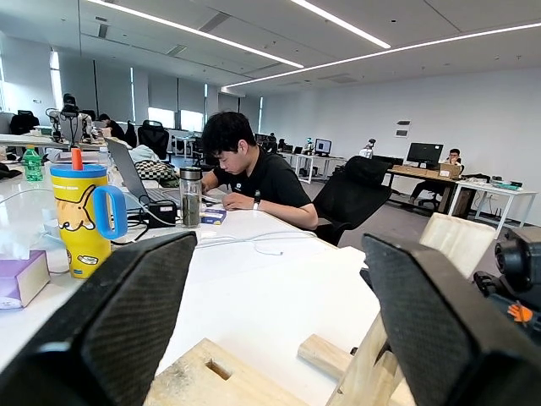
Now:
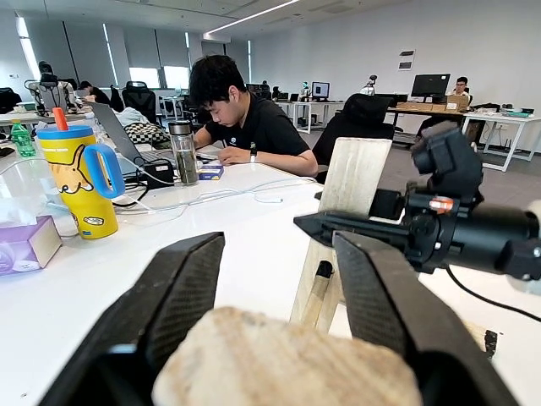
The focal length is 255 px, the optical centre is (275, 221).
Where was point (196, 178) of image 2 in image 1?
[198, 221]
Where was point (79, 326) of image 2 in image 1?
hidden
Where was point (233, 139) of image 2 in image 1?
[239, 184]
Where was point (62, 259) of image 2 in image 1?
[46, 298]
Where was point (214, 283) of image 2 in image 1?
on the gripper
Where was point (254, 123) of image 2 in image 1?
[260, 174]
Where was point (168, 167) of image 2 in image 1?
[172, 208]
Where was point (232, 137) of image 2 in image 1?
[237, 183]
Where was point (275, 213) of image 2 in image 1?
[274, 266]
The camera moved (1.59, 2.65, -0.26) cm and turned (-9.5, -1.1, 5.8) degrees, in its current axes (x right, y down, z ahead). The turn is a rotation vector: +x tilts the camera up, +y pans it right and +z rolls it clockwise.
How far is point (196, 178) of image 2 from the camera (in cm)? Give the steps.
Same point in image 1: (198, 221)
Lens distortion: small
Without the rotation = (198, 221) rotated by (9.5, 1.1, -5.8) degrees = (201, 186)
Disparity in y = 186 − 178 = 8 px, too small to triangulate
Depth ≈ 80.7 cm
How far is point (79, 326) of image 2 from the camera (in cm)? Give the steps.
Same point in image 1: hidden, so can't triangulate
Depth ≈ 32.2 cm
